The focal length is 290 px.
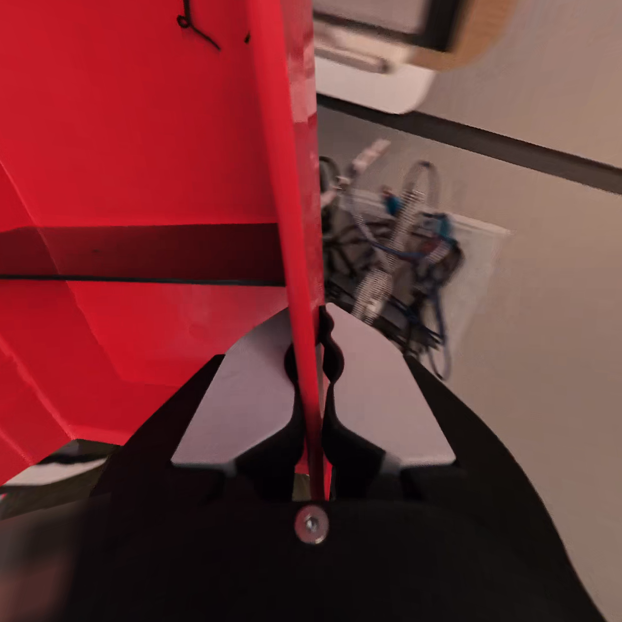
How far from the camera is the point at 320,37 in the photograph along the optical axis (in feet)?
0.854

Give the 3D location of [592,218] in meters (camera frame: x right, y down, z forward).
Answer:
(0.325, -0.105, 0.331)

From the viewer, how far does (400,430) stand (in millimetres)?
69

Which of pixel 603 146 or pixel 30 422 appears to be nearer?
pixel 30 422

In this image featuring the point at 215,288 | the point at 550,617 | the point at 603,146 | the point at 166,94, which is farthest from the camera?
the point at 603,146

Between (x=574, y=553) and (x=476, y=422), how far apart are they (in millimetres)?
589

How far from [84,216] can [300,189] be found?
0.536 feet

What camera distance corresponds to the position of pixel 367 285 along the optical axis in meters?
0.314

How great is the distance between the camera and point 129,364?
228mm

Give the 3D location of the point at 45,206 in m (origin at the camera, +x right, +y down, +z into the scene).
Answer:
(-0.152, -0.059, 0.172)

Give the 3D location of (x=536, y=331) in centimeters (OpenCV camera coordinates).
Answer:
(29.5, 2.9, 36.9)

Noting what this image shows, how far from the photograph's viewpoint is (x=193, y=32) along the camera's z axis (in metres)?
0.124

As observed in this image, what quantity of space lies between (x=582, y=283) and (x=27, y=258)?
50.8cm

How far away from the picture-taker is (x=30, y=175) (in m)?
0.165

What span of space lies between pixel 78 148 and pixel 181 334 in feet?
0.376

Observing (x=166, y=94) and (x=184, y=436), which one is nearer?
(x=184, y=436)

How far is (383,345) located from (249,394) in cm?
4.7

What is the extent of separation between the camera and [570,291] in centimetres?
35.0

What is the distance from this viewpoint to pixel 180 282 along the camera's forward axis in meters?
0.115

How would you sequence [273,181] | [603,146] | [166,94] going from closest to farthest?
1. [273,181]
2. [166,94]
3. [603,146]

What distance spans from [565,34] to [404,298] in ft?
1.040

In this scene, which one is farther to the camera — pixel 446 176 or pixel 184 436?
pixel 446 176

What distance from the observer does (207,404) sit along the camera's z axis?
7.8cm
